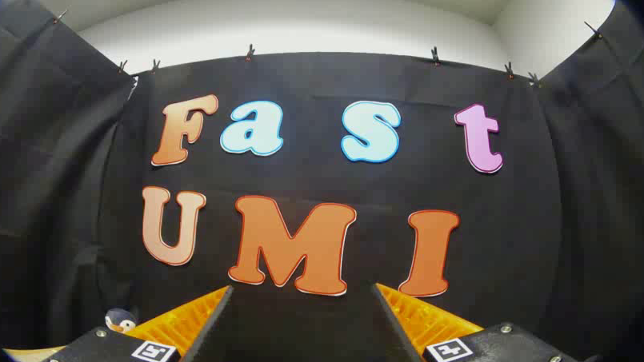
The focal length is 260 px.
Prompt: Let me know the depth of the surface at (365, 356). Report lengths in mm.
Response: 620 millimetres

Prompt: Let me know the depth of the surface at (506, 239). Report lengths in mm.
Response: 670 millimetres

Prompt: Let me know the depth of the surface at (91, 128). Report lengths in mm.
Response: 834 millimetres

Prompt: Let me know the depth of the surface at (96, 99). Report lengths in mm.
Response: 843 millimetres

Prompt: Let me know the depth of the surface at (236, 115). Report lengths in mm.
Response: 884 millimetres

Prompt: Let me know the depth of the surface at (229, 82). Report lengths in mm.
Response: 948 millimetres

Prompt: How far into the scene is the surface at (352, 204), counting from the camera, in mm?
Response: 754 millimetres

